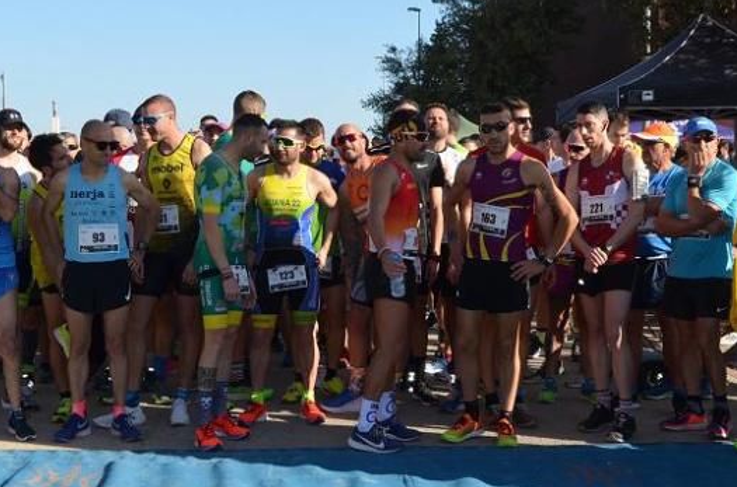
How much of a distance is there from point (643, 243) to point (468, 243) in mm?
1304

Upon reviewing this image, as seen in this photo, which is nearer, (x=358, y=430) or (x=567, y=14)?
(x=358, y=430)

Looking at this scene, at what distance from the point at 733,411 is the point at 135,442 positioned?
13.7ft

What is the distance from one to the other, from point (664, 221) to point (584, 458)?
1611 millimetres

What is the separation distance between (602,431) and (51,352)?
3946 millimetres

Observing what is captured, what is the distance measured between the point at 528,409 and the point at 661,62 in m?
6.39

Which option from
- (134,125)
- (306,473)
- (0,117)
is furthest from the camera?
(134,125)

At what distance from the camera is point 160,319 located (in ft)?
27.1

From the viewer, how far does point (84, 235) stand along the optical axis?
21.6 feet

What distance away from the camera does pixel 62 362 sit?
772 cm

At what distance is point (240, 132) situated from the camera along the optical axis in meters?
6.82

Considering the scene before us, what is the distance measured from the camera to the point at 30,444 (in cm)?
661

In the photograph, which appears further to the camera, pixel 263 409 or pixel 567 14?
pixel 567 14

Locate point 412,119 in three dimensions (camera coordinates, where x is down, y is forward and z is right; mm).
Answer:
(-766, 6695, 266)

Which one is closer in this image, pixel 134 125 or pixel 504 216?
pixel 504 216

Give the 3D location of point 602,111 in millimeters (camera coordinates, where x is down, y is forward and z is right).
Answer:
(-893, 7381, 1583)

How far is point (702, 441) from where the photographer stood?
6.82 m

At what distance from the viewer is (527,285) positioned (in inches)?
260

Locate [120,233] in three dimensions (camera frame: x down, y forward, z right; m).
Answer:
(-0.06, 6.66, -1.56)

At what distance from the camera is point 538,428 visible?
720 cm

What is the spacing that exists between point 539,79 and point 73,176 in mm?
27571

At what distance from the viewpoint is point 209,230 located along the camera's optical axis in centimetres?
671

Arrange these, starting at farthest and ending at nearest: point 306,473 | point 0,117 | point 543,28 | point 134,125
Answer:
point 543,28 → point 134,125 → point 0,117 → point 306,473
